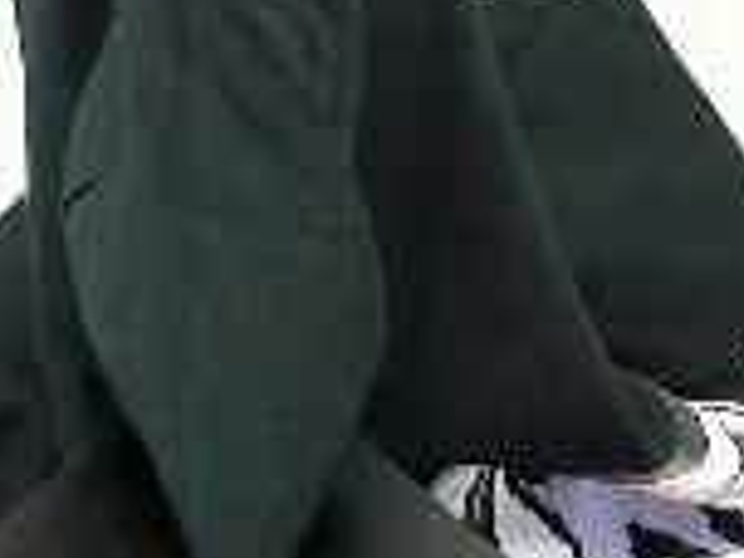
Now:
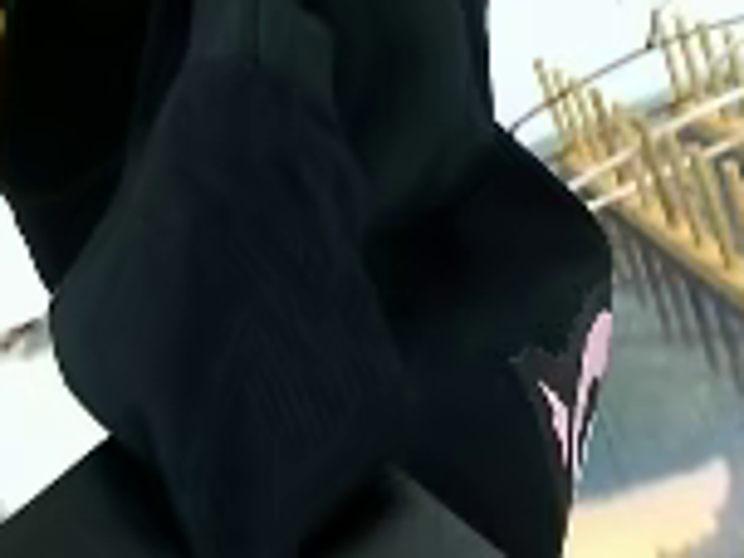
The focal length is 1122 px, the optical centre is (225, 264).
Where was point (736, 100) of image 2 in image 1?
out of view
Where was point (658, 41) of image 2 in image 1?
out of view
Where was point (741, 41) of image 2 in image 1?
out of view
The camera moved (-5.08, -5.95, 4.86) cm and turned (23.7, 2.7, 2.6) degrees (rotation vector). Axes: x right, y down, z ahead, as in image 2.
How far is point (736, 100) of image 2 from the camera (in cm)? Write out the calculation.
In image 1: out of view, so can't triangulate
Estimated depth ≈ 91.2 cm
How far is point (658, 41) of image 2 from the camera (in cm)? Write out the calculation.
In image 1: out of view, so can't triangulate
Estimated depth ≈ 100.3 cm
